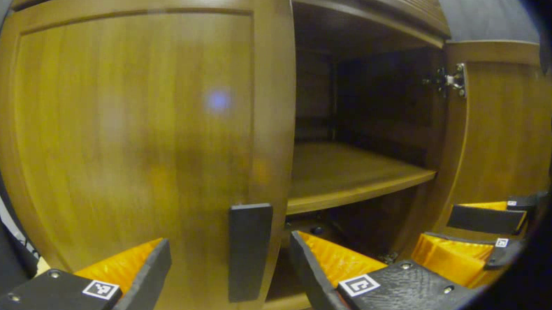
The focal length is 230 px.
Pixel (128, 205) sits 0.156 m from the camera.
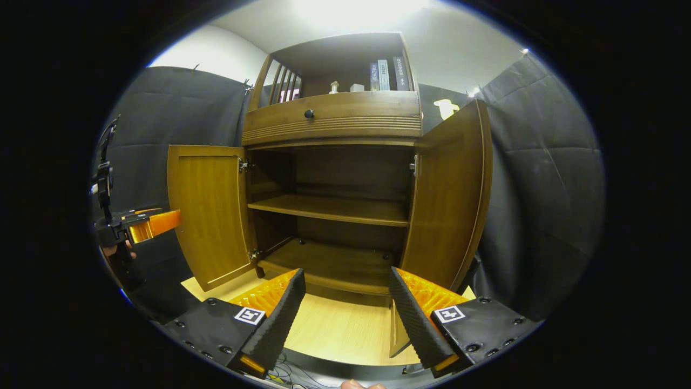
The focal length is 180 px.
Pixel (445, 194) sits 0.215 m from the camera.
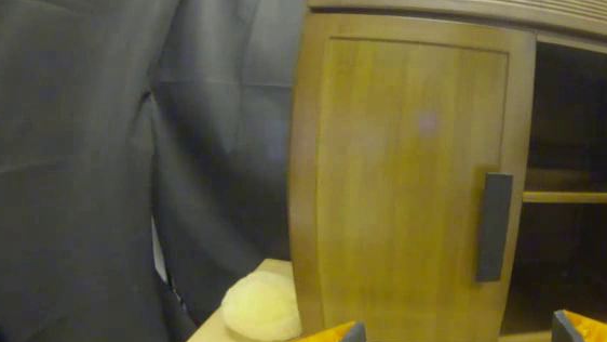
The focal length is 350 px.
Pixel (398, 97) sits 0.372 m from the camera.
